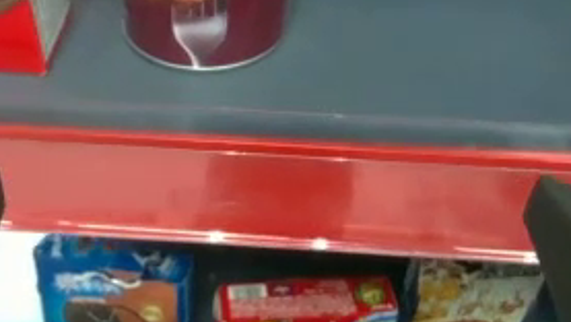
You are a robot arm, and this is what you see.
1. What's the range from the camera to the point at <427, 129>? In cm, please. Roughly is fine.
about 24 centimetres
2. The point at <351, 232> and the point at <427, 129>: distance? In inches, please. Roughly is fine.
about 2 inches
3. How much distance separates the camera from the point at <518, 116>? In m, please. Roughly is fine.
about 0.25 metres
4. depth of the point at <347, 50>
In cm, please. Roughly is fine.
about 27 centimetres
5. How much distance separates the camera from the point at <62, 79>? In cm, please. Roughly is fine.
about 25 centimetres
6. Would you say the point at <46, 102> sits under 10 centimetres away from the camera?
nope
